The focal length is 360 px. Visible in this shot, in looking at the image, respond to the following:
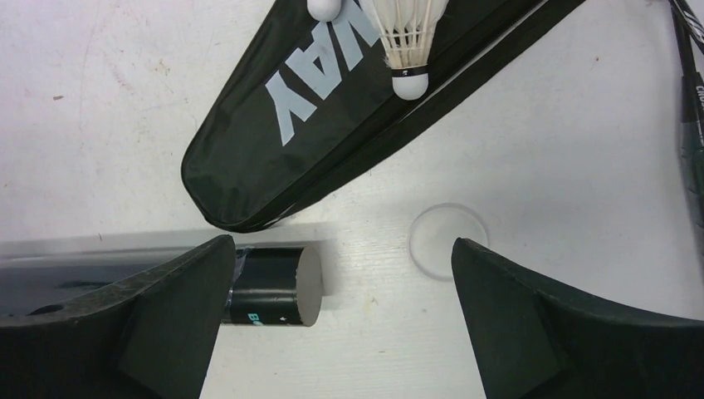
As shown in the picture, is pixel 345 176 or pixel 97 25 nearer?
pixel 345 176

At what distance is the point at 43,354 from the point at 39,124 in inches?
16.97

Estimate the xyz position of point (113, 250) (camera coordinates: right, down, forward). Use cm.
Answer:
(-24.8, 5.5, 37.5)

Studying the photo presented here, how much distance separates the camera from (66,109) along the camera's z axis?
0.361 meters

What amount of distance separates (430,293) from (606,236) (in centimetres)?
14.4

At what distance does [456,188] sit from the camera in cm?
29.5

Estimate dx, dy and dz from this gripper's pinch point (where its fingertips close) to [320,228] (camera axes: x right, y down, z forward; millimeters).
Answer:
(-23, 8, 175)

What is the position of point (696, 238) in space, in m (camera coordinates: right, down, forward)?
(0.259, 0.030, 0.265)

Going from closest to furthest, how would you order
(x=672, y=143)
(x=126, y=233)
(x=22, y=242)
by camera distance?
(x=672, y=143) < (x=126, y=233) < (x=22, y=242)

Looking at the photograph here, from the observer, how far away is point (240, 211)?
0.317m

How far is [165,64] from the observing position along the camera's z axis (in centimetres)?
33.1

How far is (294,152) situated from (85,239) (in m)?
0.260

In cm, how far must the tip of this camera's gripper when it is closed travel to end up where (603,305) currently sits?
9.2

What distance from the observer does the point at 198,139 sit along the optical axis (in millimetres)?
323

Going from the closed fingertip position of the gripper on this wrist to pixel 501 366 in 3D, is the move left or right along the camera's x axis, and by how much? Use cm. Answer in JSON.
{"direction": "right", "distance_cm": 4.6}

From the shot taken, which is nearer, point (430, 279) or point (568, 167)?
point (568, 167)

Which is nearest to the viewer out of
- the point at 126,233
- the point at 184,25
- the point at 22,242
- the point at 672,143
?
the point at 672,143

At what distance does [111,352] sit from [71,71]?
39.5 centimetres

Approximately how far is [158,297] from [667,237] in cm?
33.9

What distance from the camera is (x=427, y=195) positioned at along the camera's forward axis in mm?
300

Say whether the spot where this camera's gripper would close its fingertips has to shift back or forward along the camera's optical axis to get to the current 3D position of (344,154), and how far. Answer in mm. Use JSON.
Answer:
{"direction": "forward", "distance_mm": 152}

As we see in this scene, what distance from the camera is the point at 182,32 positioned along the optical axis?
1.061ft

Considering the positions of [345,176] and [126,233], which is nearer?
[345,176]

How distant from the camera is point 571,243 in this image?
283 millimetres

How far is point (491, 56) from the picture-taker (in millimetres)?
274

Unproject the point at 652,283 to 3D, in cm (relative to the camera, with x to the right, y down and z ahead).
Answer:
(23.4, 6.5, 27.5)

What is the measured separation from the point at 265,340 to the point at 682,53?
0.405m
